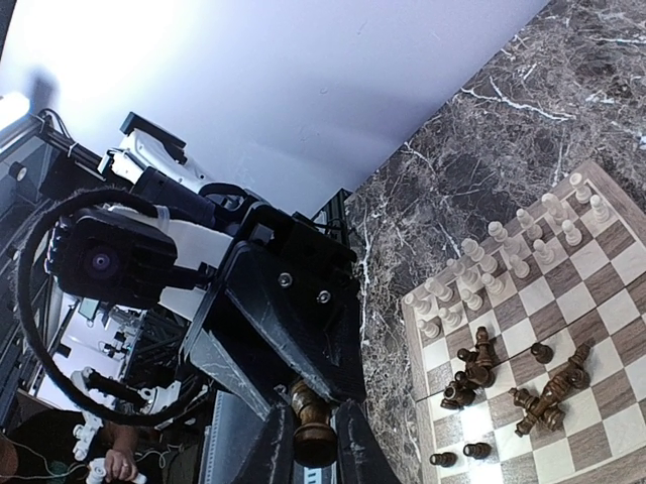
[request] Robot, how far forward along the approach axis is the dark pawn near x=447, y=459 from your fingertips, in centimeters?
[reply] roughly 8.2 cm
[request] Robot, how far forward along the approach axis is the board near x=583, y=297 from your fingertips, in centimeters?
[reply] roughly 12.6 cm
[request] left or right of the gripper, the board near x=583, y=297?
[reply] right
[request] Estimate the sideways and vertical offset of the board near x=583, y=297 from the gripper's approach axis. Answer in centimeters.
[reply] right 22.9 cm / down 5.4 cm
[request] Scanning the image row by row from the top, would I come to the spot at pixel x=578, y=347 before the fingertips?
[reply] yes
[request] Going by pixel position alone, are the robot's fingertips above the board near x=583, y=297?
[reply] no
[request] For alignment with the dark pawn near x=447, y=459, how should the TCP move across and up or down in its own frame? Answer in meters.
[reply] right 0.118 m / down 0.194 m
